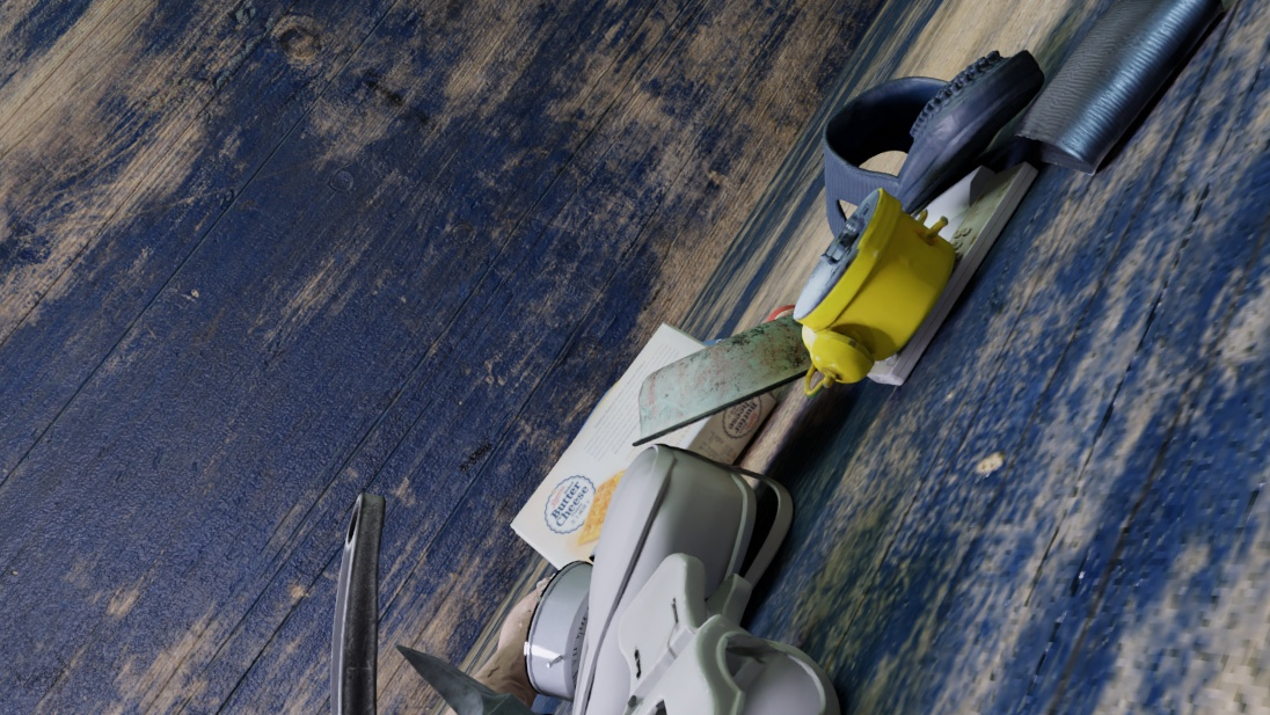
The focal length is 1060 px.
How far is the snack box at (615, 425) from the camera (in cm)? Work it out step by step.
Edge pixels: (705, 345), (539, 554)
Real size: about 21.1 cm
Apparent size = sqrt((705 - 539)^2 + (554 - 345)^2) = 267 px
Distance from the camera = focal length * real size / apparent size = 1060 * 21.1 / 267 = 83.8 cm
